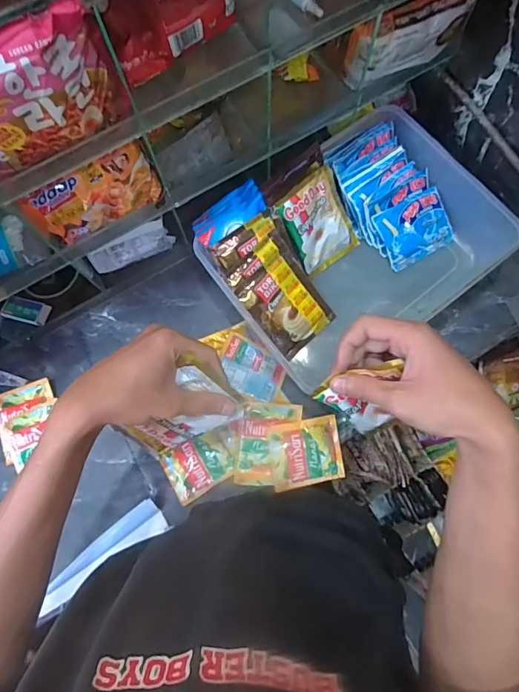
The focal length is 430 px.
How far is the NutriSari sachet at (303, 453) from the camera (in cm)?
52.0
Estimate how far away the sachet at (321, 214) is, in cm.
56.2
